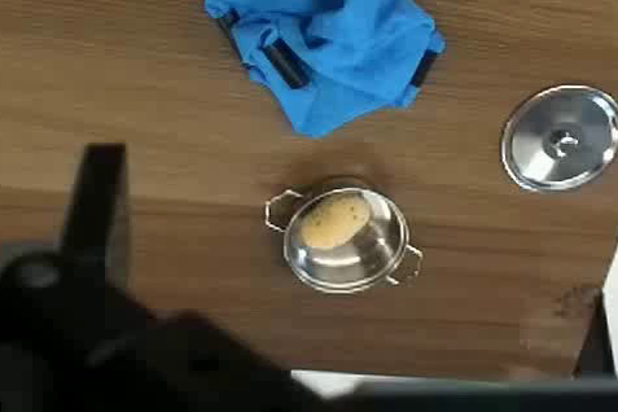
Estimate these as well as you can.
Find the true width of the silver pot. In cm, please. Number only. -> 10.0
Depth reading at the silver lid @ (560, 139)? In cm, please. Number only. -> 75.7
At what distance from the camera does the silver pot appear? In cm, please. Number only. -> 76.5
